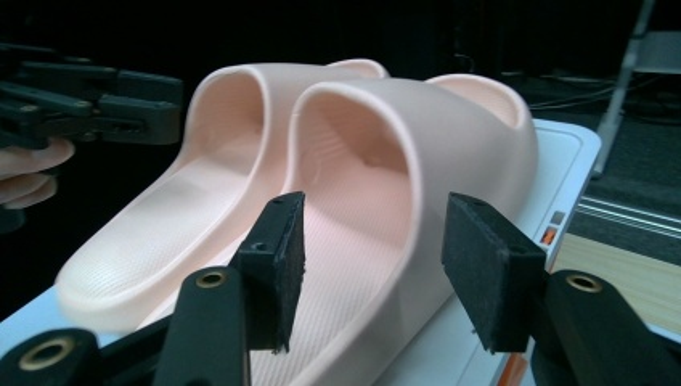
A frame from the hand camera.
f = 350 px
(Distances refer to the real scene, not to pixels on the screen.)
how far away is point (196,143) from point (635,158)
No need to be exact. -> roughly 1.66 meters
Work out how far point (611,137) is from point (599,238). No need to be exact. -> roughly 0.55 meters
Is it point (635,158) or point (338,353) that's farther from the camera? -> point (635,158)
Give me the range from the camera to point (214,163). No need to be exact. -> roughly 0.24 meters
If you stretched a string from point (411,132) straight to point (338,353), how long would it be? No need to be exact. -> roughly 0.07 meters
At what distance from the camera does point (411,132) appear? No need to be exact. -> roughly 0.11 meters
